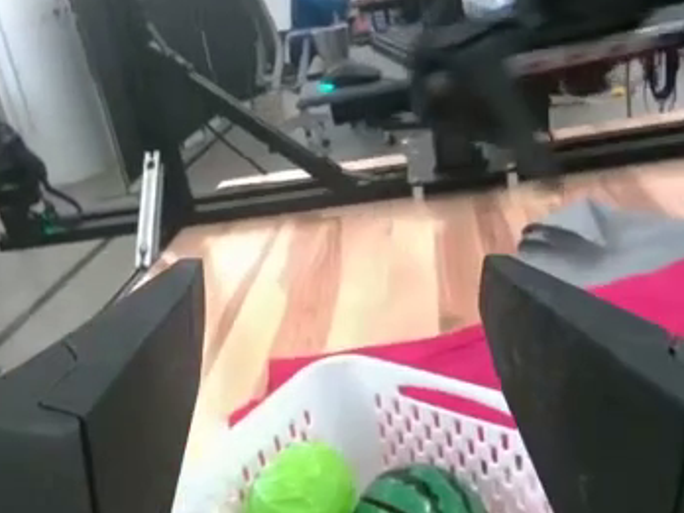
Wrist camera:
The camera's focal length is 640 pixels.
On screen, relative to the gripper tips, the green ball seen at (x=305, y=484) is lower.
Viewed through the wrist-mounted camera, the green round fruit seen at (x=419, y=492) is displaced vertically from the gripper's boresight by 0.164 meters down.
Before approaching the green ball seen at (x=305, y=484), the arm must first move 0.002 meters left and 0.163 meters down.
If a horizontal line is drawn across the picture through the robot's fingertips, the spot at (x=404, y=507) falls below it.
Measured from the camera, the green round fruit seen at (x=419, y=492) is 0.266 meters away.
